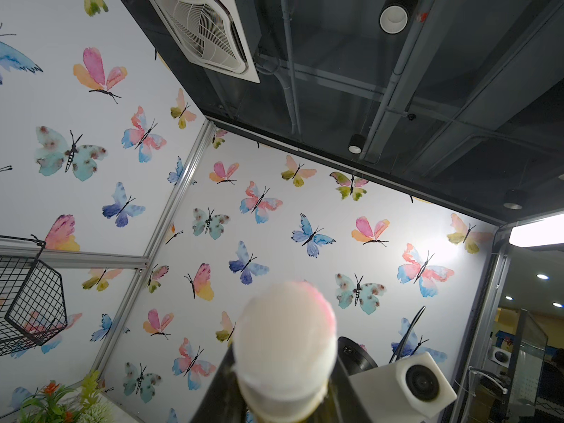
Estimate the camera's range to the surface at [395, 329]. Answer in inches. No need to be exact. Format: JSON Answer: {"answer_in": 28}
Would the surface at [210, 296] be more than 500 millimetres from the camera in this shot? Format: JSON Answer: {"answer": true}
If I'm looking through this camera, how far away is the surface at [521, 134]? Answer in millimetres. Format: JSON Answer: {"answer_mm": 2238}
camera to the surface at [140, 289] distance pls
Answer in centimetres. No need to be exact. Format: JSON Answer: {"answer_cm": 83}
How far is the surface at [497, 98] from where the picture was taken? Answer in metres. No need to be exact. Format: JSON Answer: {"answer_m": 2.04}
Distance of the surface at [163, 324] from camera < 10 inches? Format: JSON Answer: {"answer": false}
